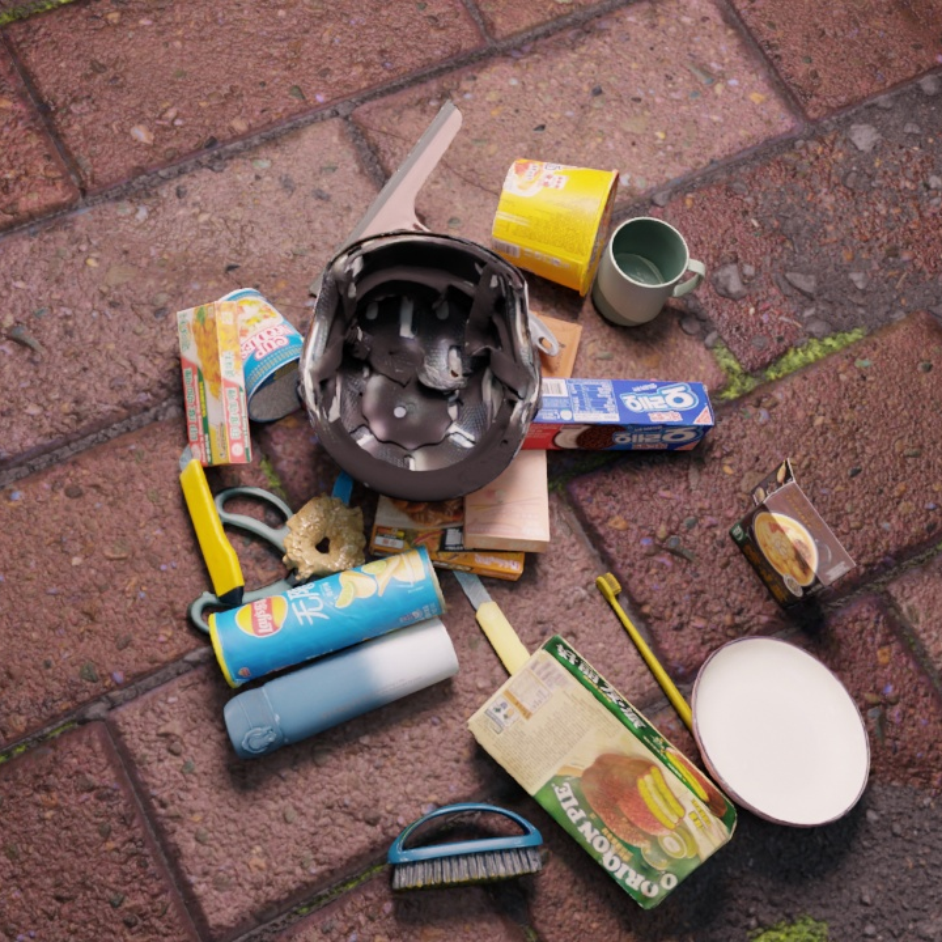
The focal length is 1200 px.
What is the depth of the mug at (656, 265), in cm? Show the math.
Opposite edges: (594, 307), (685, 239)
Physical size across the line of sight ≈ 12.0 cm
Size in the image = √((685 − 594)² + (307 − 239)²) = 114 px
Distance from the camera = focal length × physical size / size in the image = 1200 × 12.0 / 114 = 126.3 cm
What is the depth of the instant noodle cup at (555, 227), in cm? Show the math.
Opposite edges: (610, 170), (580, 296)
Physical size across the line of sight ≈ 13.8 cm
Size in the image = √((610 − 580)² + (296 − 170)²) = 130 px
Distance from the camera = focal length × physical size / size in the image = 1200 × 13.8 / 130 = 127.4 cm
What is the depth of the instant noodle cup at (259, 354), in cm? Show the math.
Opposite edges: (246, 287), (279, 419)
Physical size across the line of sight ≈ 13.7 cm
Size in the image = √((279 − 246)² + (419 − 287)²) = 136 px
Distance from the camera = focal length × physical size / size in the image = 1200 × 13.7 / 136 = 120.9 cm
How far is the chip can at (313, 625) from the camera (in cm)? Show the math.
Opposite edges: (215, 654), (438, 579)
Physical size across the line of sight ≈ 21.9 cm
Size in the image = √((438 − 215)² + (654 − 579)²) = 235 px
Distance from the camera = focal length × physical size / size in the image = 1200 × 21.9 / 235 = 111.8 cm
